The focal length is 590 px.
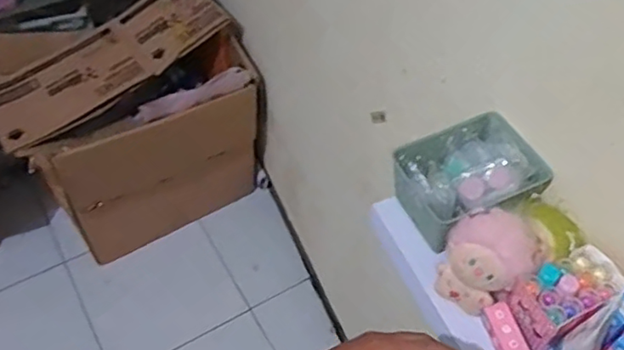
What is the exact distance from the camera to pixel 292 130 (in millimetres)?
1726

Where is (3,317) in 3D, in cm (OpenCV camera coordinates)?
(-82.3, 38.0, 158.2)

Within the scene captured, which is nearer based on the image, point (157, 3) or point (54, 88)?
point (54, 88)

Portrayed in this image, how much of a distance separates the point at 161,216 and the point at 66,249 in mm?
288

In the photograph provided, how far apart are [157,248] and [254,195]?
12.68 inches

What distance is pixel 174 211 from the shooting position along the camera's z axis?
1.658 metres

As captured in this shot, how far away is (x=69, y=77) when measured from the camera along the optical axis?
4.742ft

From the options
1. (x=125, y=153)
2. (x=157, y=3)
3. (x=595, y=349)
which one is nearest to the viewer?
(x=595, y=349)

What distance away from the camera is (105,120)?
1.436 metres

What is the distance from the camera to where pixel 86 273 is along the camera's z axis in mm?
1645

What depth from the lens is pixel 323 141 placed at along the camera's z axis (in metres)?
1.684

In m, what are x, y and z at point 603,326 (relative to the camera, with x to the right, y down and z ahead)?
(0.265, 0.138, 0.539)

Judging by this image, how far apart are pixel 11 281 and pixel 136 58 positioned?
70.6 centimetres

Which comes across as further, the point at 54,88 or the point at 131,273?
the point at 131,273

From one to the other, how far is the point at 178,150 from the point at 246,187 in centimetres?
31.7

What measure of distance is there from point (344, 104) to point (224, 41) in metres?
0.368

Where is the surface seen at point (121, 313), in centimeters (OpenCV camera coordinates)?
(-52.5, 38.2, 162.9)

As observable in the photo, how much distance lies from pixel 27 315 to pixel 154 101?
27.95 inches

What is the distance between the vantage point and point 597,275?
0.565 meters

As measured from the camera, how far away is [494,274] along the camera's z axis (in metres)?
0.562

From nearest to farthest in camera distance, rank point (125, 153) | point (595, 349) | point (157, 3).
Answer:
1. point (595, 349)
2. point (125, 153)
3. point (157, 3)

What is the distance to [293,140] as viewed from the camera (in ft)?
5.708

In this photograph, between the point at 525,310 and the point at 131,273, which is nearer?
the point at 525,310
